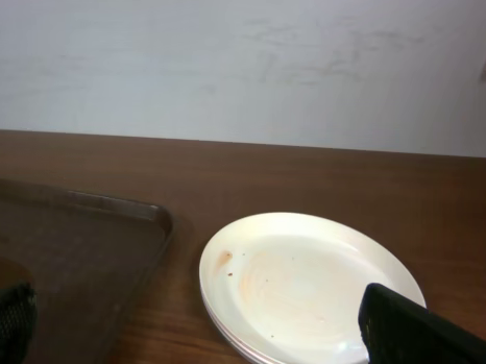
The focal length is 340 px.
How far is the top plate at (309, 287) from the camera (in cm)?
28.6
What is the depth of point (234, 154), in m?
0.582
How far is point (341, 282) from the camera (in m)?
0.313
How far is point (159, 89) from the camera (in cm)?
60.4
